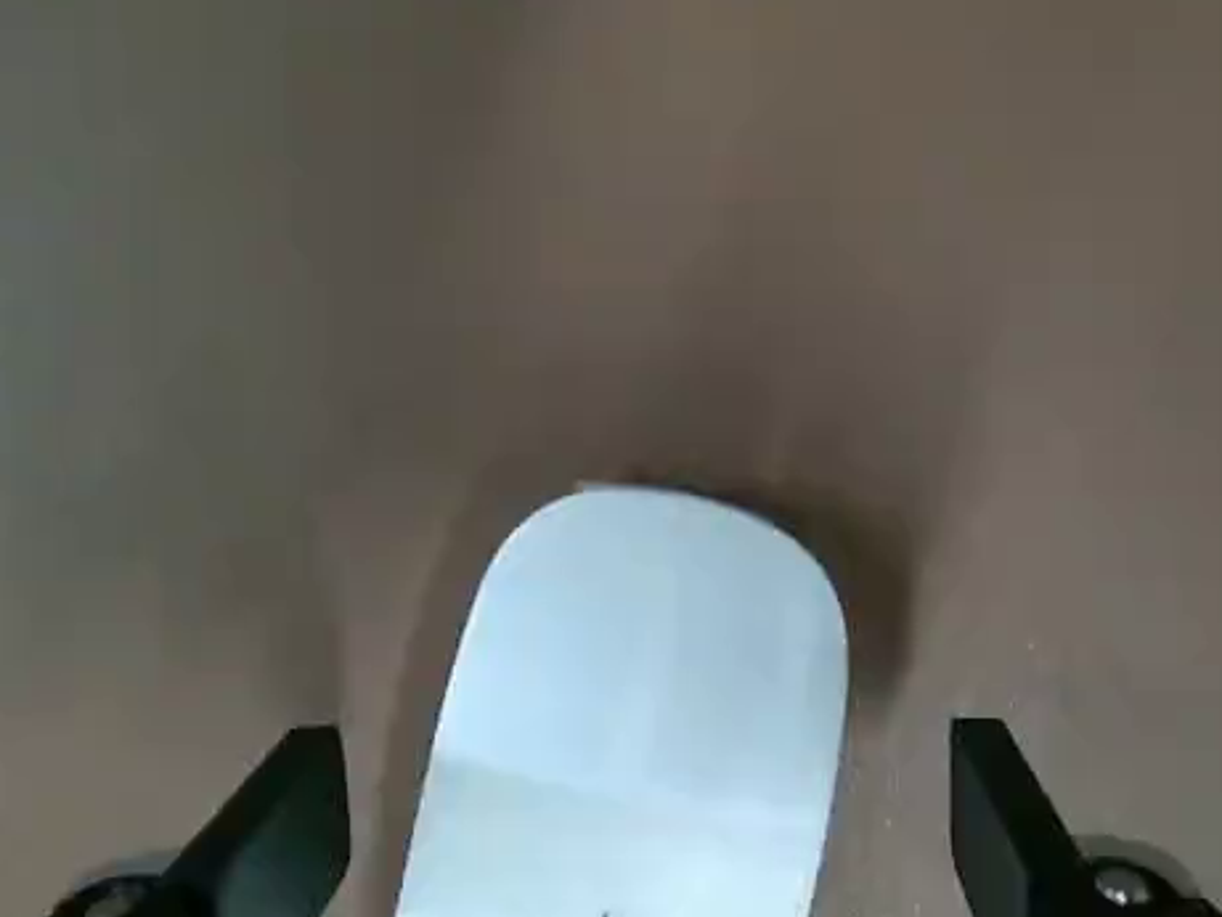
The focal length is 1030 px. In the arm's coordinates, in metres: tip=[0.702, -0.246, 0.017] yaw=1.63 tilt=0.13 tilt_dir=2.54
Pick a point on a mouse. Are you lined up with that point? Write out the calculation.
Mouse: pixel (632, 769)
Spot straight below the gripper: (657, 732)
Error right in the image ≈ -0.004 m
Error up in the image ≈ -0.004 m
Image right, in the arm's axes = (cos(yaw), sin(yaw)) = (cos(1.63), sin(1.63)) = (-0.059, 0.998)
Image up, in the arm's axes = (-sin(yaw), cos(yaw)) = (-0.998, -0.059)
Move = error right × image right + error up × image up = -0.004 × (-0.059, 0.998) + (-0.004) × (-0.998, -0.059) = (0.004, -0.004) m
Goal = tip + move = (0.702, -0.246) + (0.004, -0.004) = (0.706, -0.250) m
Distance to move = √(0.004² + (-0.004)²) = 0.006 m
Lined up (within 0.02 m)? 0.006 < 0.02, so yes
